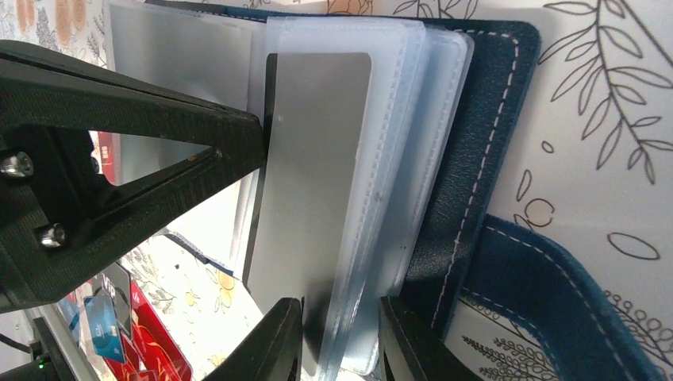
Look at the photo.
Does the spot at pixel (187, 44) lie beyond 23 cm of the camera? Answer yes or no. No.
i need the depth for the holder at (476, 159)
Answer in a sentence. That's 7.9 cm.
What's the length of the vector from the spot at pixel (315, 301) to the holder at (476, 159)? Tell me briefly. roughly 6.0 cm
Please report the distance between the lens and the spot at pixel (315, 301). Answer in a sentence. I'd say 10.1 cm.
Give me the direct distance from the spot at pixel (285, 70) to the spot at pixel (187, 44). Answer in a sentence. I get 5.1 cm.
